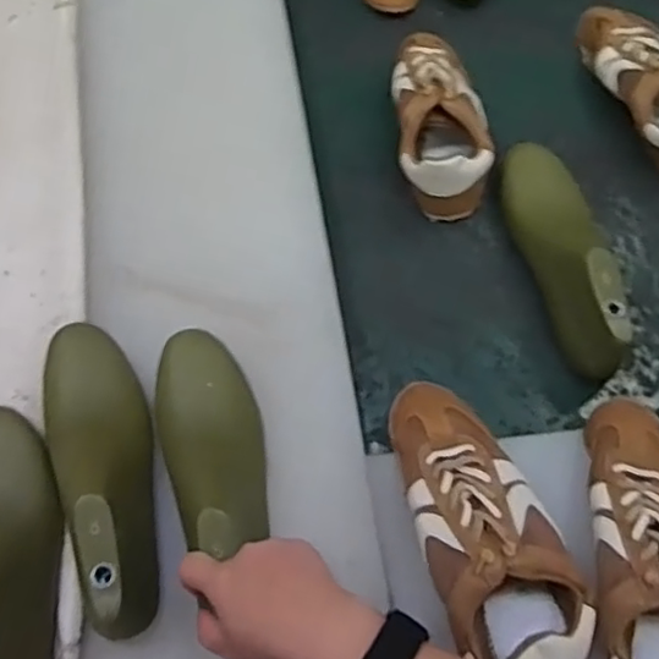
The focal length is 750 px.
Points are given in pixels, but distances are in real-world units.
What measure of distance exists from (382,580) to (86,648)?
228 mm

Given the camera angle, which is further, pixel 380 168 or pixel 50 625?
pixel 380 168

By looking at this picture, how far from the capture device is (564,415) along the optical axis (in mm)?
692

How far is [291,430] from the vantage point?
2.134 ft

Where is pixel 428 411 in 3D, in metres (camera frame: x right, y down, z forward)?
(0.079, 0.065, 0.618)

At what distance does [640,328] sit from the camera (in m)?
0.743

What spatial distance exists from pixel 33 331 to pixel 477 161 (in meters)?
0.455

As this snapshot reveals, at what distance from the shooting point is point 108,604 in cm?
50.3

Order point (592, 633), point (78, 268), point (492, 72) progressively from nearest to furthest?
point (592, 633)
point (78, 268)
point (492, 72)

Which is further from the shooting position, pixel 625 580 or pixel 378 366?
pixel 378 366

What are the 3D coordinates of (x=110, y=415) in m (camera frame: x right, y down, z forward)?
(-0.177, 0.069, 0.596)

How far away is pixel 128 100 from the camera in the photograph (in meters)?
0.752

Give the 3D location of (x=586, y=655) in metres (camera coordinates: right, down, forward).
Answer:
(0.172, 0.220, 0.539)

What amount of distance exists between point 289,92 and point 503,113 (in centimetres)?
26.5

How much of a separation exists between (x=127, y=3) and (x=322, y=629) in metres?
0.693

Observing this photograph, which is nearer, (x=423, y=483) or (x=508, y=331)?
(x=423, y=483)

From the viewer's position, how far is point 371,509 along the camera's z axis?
62.1cm

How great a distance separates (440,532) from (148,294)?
0.334 m

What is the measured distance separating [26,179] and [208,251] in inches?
8.01

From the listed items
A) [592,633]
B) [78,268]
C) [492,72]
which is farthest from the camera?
[492,72]

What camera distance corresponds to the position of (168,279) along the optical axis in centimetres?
69.6

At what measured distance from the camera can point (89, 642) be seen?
56.0cm

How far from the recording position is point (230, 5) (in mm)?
831
